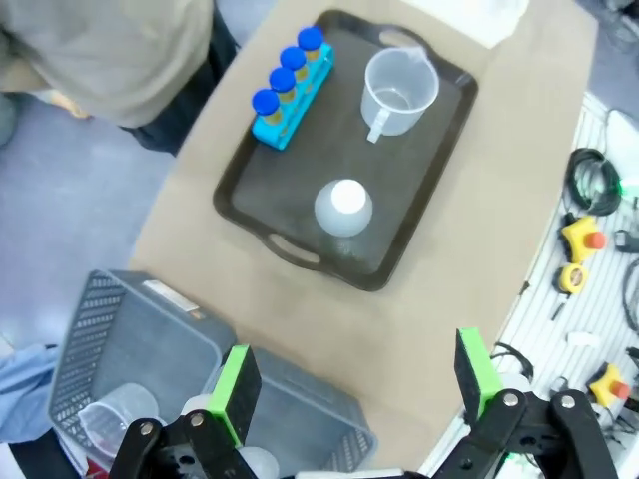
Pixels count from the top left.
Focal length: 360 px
Of the surface at (620, 217) and the surface at (201, 289), the more remote from the camera is the surface at (620, 217).
Looking at the surface at (461, 130) and the surface at (376, 101), the camera sits closer to the surface at (376, 101).
The surface at (289, 435) is at a depth of 536 millimetres.
The camera sees the surface at (474, 153) at a depth of 542 millimetres.
